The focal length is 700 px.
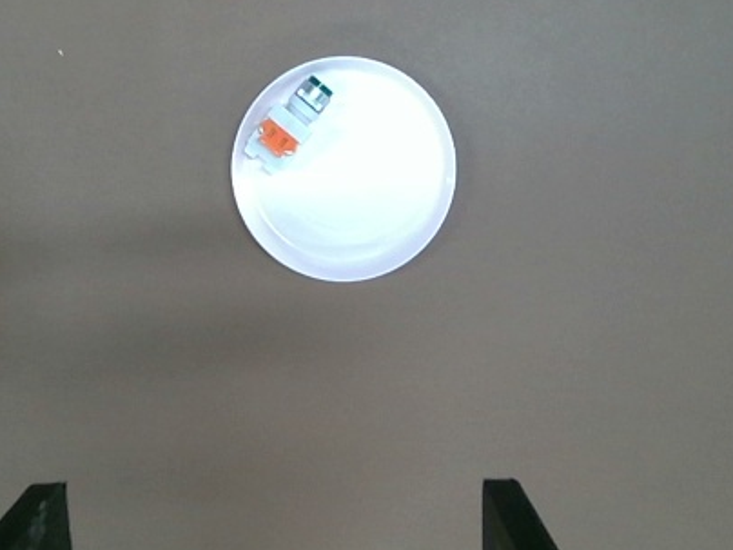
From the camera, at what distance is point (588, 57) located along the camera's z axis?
0.577 metres

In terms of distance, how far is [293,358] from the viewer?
2.038 ft

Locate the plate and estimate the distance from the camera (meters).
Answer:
(372,191), 0.592 meters

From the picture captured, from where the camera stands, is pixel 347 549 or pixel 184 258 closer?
pixel 184 258

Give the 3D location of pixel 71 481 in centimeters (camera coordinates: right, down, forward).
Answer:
(-27.2, 19.0, 63.8)

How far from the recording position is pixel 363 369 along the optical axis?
2.050 feet

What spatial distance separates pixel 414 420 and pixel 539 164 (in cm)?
24.8

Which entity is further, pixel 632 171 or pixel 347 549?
pixel 347 549

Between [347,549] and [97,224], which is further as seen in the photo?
[347,549]

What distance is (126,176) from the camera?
586 millimetres

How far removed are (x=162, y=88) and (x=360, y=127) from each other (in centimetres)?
16.9

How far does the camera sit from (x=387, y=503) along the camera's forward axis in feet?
2.134

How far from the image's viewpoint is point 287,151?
0.556m

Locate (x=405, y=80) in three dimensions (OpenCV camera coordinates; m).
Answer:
(0.031, -0.157, 0.563)

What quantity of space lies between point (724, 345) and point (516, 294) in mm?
188

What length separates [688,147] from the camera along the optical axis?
0.594 meters

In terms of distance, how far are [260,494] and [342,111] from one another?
0.351 meters

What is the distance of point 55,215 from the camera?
59.0 cm
